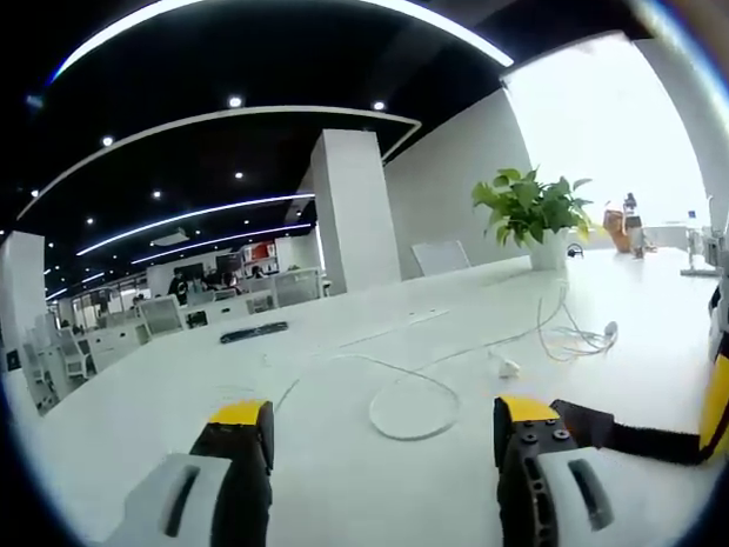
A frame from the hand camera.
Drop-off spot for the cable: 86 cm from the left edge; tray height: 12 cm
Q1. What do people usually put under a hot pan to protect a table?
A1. A trivet

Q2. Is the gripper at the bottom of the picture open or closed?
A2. It is open

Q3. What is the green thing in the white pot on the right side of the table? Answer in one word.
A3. Plant

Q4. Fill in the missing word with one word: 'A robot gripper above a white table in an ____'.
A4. office

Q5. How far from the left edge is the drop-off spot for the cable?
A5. 86 cm

Q6. Would you say the potted plant at pixel (534, 213) lies more than 10 in from where the camera is? Reply YES or NO.
A6. YES

Q7. What's the distance to the spot at pixel (416, 406) from the camera position? Roughly is fine.
A7. It's about 6 in away.

